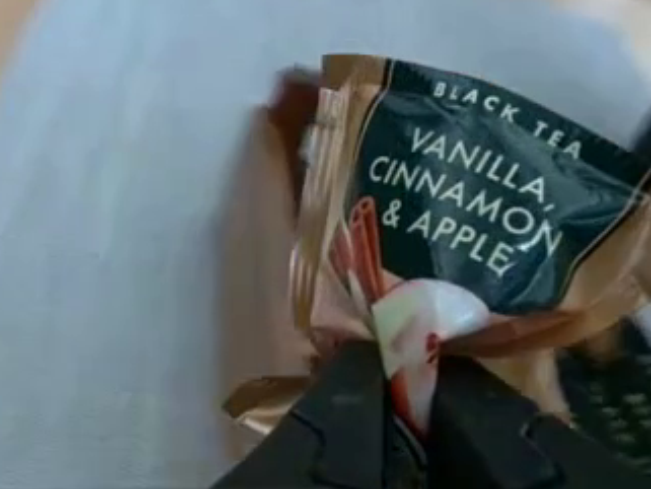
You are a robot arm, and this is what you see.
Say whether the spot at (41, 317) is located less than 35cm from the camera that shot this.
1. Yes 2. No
1
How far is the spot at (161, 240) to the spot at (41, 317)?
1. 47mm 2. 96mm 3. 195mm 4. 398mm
1
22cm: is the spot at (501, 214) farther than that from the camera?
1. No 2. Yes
1
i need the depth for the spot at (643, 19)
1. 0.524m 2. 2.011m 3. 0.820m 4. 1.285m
1
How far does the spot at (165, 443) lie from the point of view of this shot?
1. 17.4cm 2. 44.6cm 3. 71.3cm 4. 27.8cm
1
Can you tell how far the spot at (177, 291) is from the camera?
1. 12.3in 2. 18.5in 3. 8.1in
3
